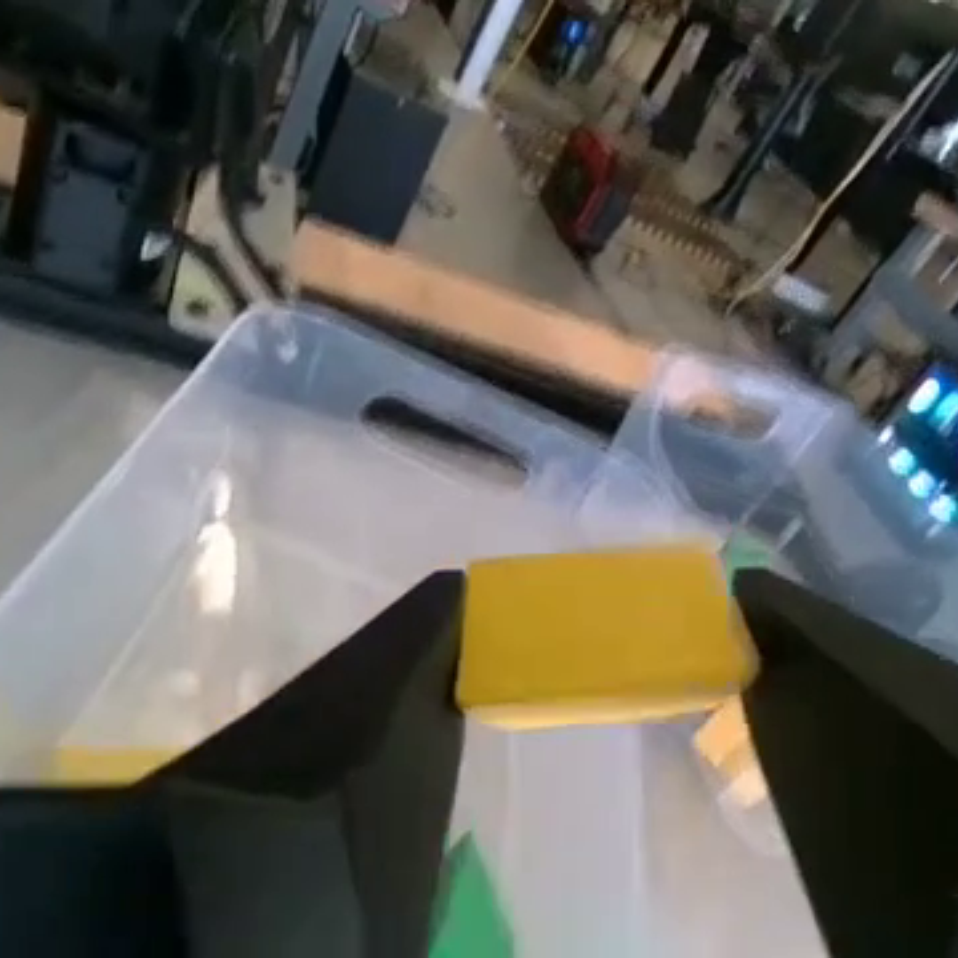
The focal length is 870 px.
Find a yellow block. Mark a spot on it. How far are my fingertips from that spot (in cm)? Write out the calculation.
Where the fingertips would meet: at (590, 628), depth ≈ 10.9 cm
Yellow block: at (605, 639), depth ≈ 9.5 cm
Ahead = object depth − fingertip depth = 9.5 − 10.9 = -1.4 cm
Right of the fingertips ≈ 0.0 cm
Down from the fingertips ≈ -0.1 cm
Total distance = √(ahead² + right² + down²) = √((-1.4)² + 0.0² + (-0.1)²) = 1.4 cm
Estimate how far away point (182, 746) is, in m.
0.226
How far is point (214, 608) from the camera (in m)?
0.266
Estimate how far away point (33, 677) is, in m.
0.224
